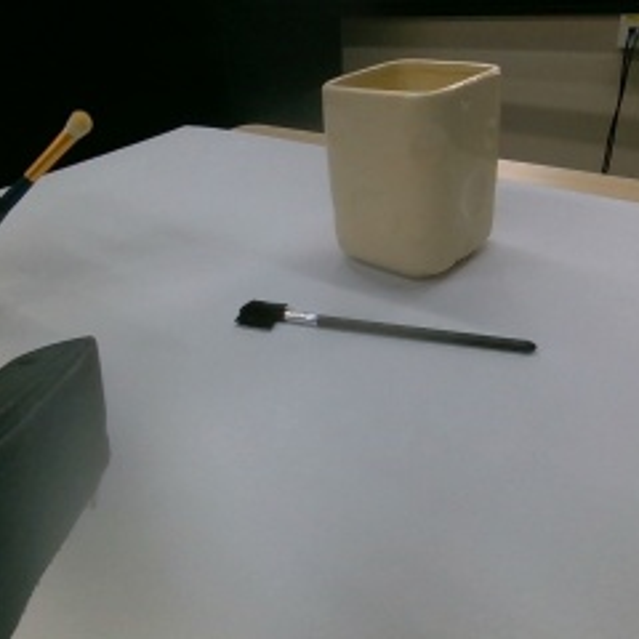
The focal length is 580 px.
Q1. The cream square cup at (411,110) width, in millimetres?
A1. Around 98 mm, I'd say.

